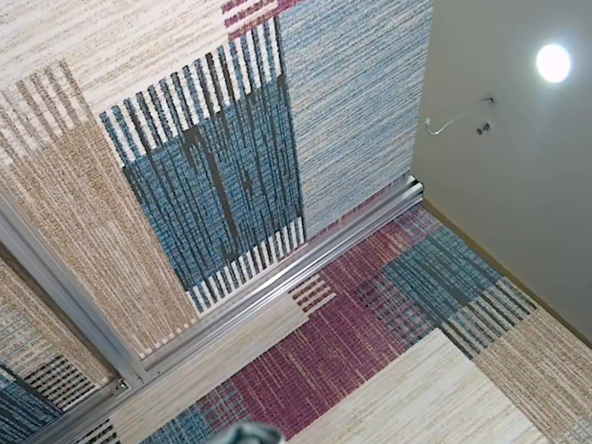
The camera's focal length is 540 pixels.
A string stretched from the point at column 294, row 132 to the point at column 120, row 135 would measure 226mm.
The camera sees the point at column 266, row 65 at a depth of 604mm.
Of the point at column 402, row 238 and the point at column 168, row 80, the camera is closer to the point at column 168, row 80.
